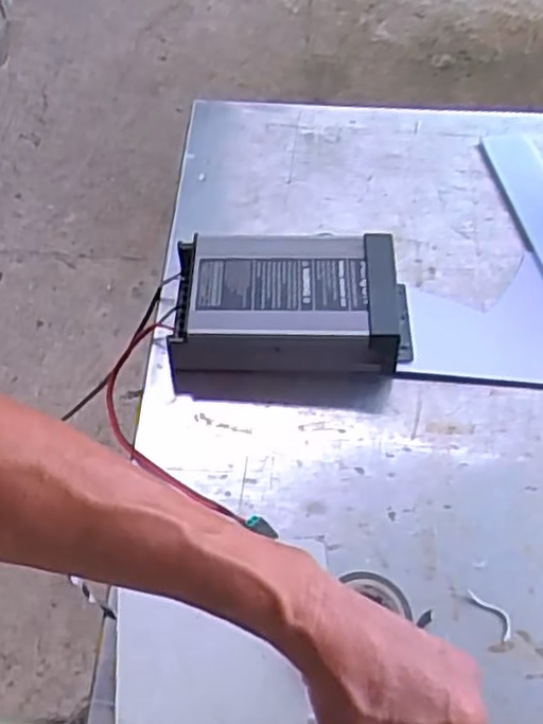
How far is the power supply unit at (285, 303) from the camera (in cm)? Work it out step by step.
Endpoints: (176, 308), (402, 306)
Physical span ≈ 18.2 cm
Span in the image = √((402 − 176)² + (308 − 306)²) = 226 px
Focal length ≈ 760 px
Distance = focal length × physical span ÷ span in the image = 760 × 18.2 ÷ 226 = 61.2 cm
